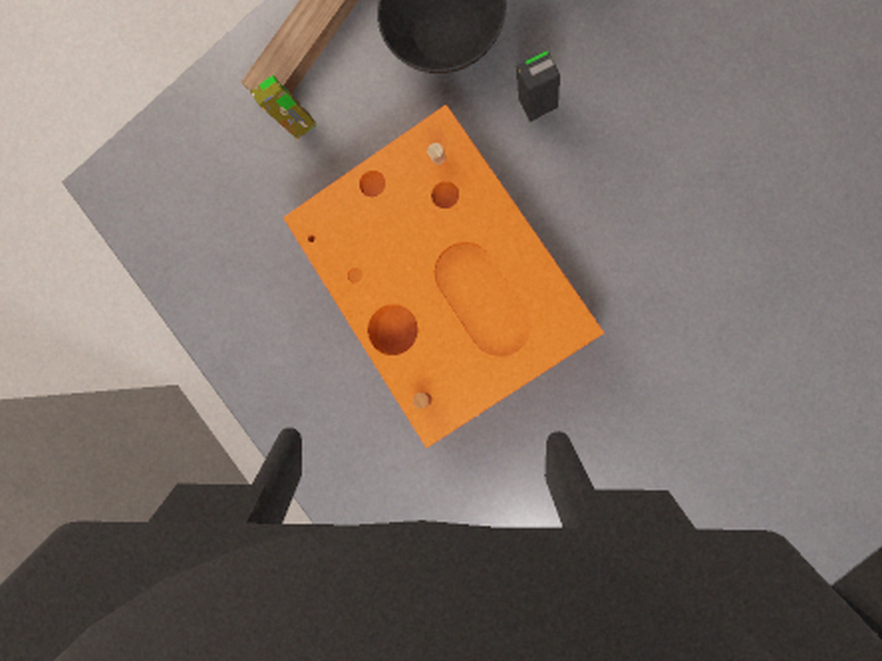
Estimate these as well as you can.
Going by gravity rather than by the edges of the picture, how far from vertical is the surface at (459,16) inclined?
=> 90 degrees
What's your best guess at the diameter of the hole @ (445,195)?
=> 0.8 inches
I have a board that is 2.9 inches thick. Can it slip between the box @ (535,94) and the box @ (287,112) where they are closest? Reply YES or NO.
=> YES
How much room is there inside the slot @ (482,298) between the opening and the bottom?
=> 0.2 inches
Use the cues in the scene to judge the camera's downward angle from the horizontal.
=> 82 degrees
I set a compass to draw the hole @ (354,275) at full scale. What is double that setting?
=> 0.4 inches
